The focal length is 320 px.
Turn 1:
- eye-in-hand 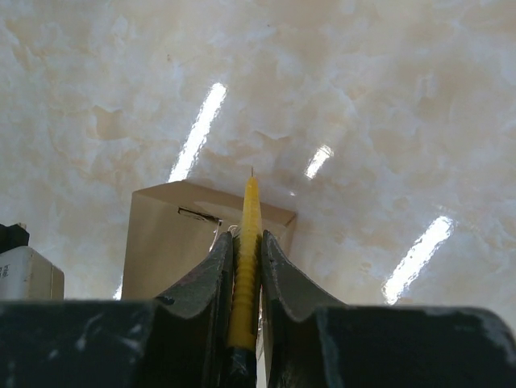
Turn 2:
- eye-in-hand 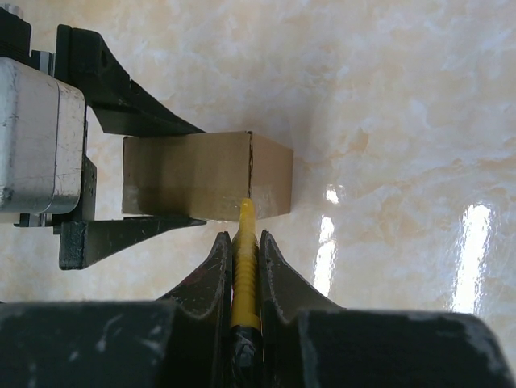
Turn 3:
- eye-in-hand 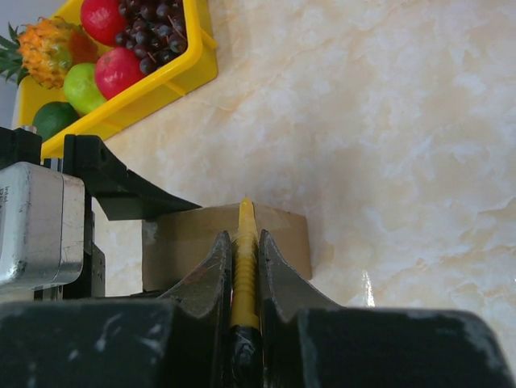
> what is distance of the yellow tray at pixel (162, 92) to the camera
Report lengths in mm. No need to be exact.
401 mm
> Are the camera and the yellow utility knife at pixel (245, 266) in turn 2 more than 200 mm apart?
No
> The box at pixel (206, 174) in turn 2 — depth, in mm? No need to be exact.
220 mm
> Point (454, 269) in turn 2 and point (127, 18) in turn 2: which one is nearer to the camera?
Point (454, 269) in turn 2
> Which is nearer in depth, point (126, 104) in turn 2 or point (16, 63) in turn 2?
Point (16, 63) in turn 2
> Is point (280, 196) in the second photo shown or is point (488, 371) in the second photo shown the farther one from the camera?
Point (280, 196) in the second photo shown
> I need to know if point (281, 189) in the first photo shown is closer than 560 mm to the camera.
Yes
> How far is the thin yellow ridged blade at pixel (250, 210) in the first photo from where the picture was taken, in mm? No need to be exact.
153 mm
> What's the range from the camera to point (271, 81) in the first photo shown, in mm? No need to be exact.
228 mm
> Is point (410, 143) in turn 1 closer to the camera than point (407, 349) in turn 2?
No
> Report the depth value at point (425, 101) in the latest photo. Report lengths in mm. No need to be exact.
273 mm
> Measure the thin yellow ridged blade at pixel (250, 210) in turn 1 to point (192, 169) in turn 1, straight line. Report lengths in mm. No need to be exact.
119 mm
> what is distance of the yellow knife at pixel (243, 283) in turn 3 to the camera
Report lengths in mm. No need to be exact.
89 mm
